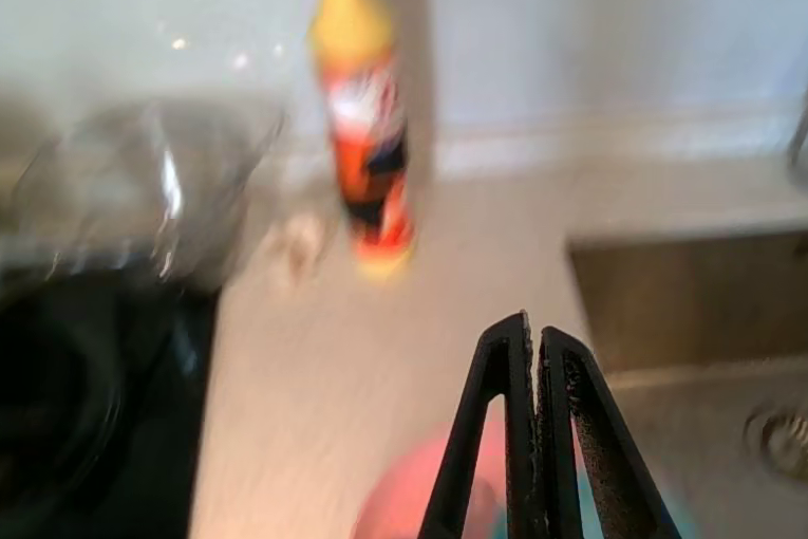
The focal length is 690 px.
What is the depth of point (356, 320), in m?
0.54
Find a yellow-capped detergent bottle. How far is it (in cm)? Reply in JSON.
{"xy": [353, 25], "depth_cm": 39.5}
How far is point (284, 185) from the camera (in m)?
0.60
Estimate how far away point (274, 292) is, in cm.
55.1
